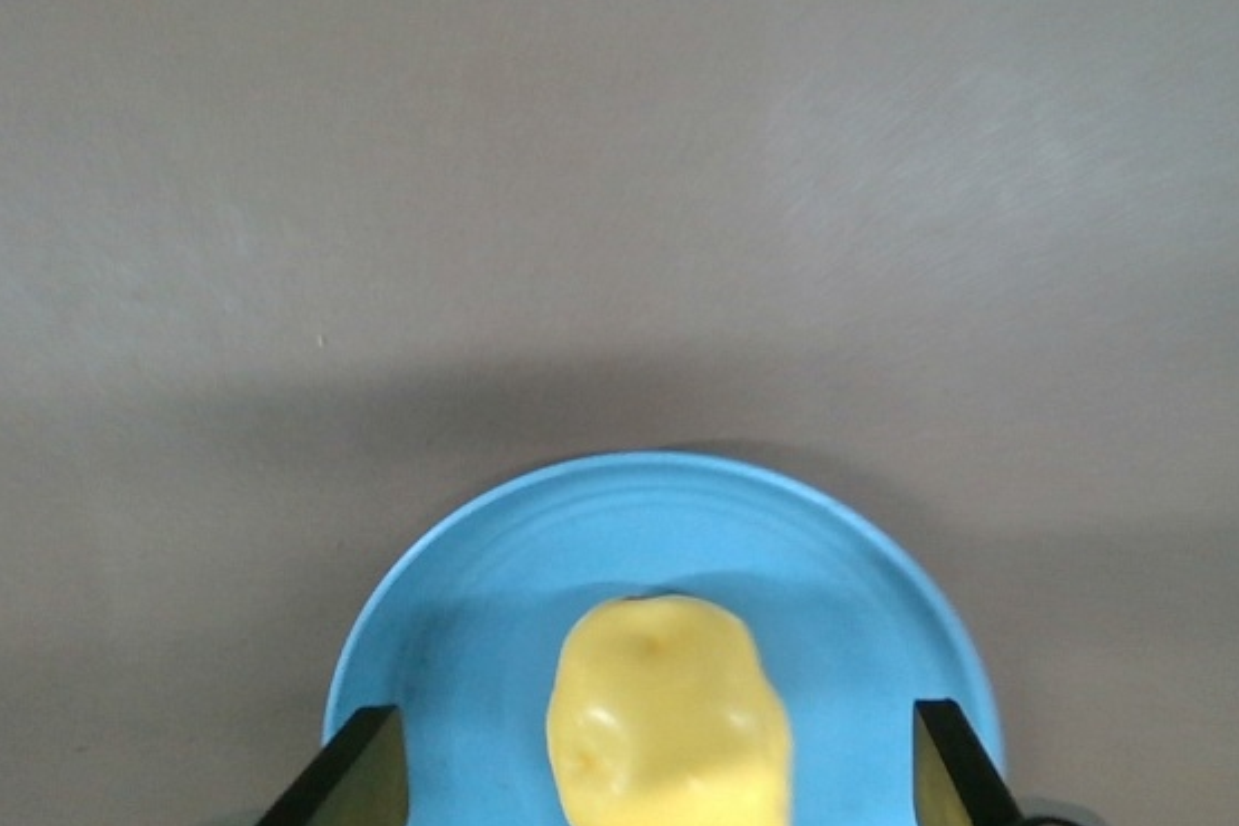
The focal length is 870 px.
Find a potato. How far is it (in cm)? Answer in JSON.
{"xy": [670, 757], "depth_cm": 22.0}
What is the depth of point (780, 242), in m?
0.247
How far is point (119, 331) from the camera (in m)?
0.259
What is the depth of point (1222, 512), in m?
0.252
